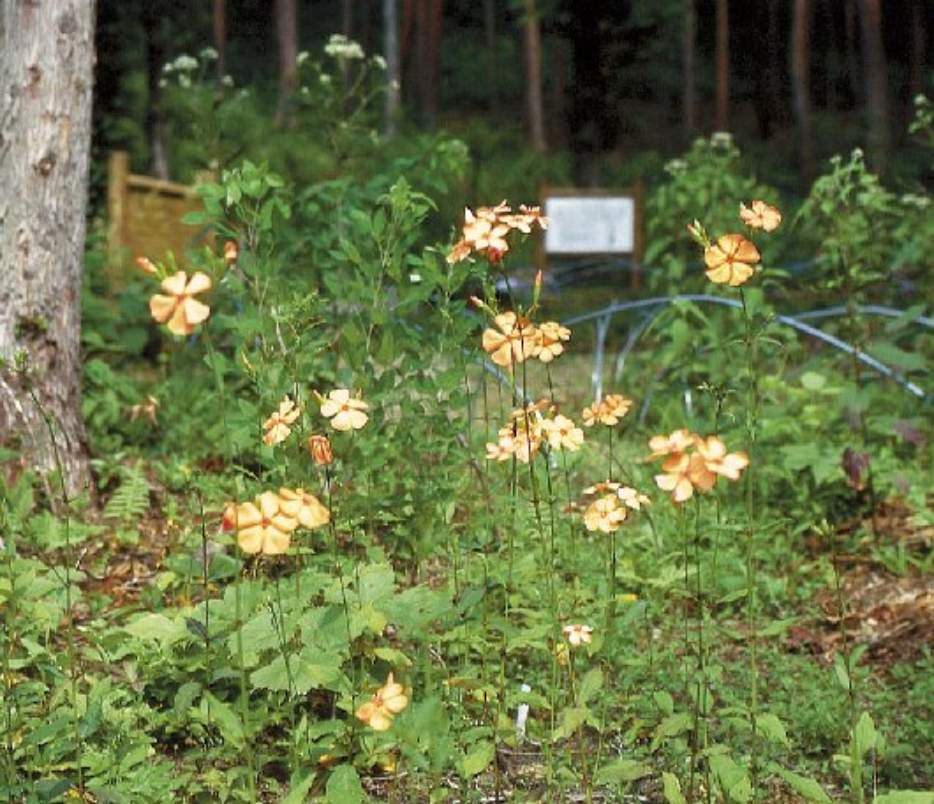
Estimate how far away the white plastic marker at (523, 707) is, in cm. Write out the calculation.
Edge pixels: (526, 683), (519, 737)
Physical size across the view ≈ 11.8 cm
Size in the image = √((526 - 519)² + (737 - 683)²) = 54 px
Focal length ≈ 1300 px
Distance = focal length × physical size / size in the image = 1300 × 11.8 / 54 = 284.1 cm
